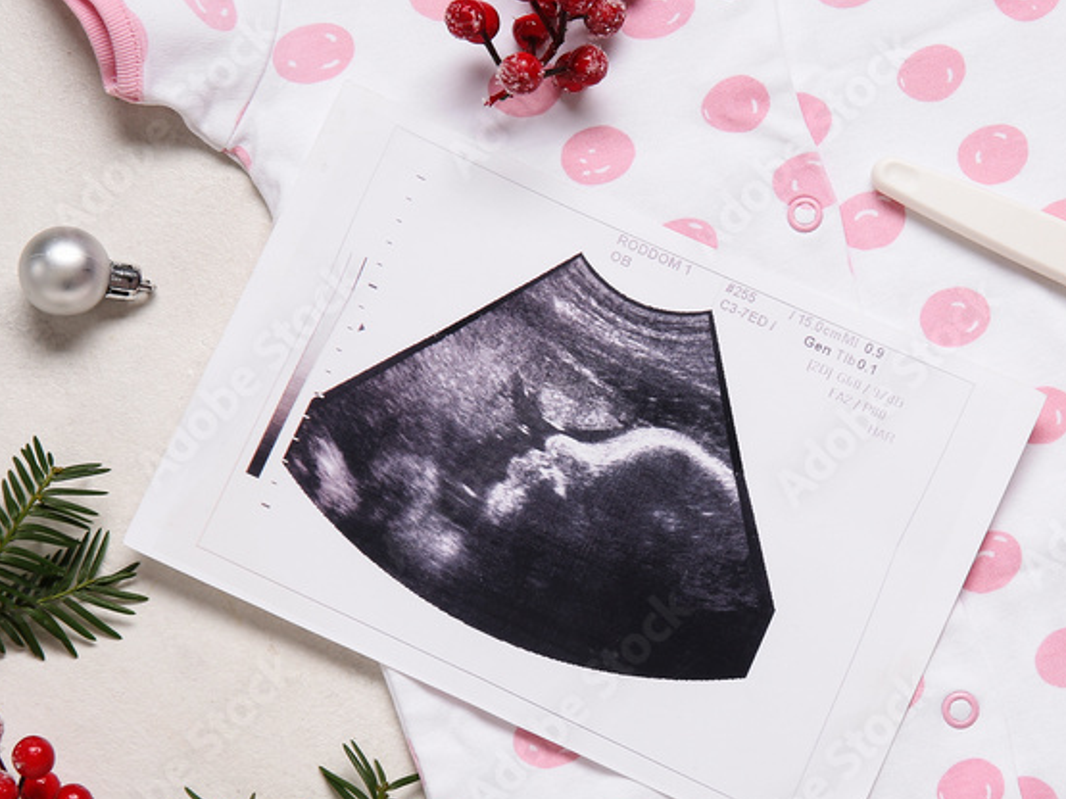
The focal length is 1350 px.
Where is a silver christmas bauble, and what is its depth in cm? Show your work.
Pixel: (73, 273)
Edge pixels: (20, 262), (150, 287)
Size in the image = sqrt((150 - 20)^2 + (287 - 262)^2) = 132 px
Real size: about 3.6 cm
Depth = focal length * real size / size in the image = 1350 * 3.6 / 132 = 36.8 cm
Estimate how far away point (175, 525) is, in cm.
37.2
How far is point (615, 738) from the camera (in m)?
0.367
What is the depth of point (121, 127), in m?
0.382
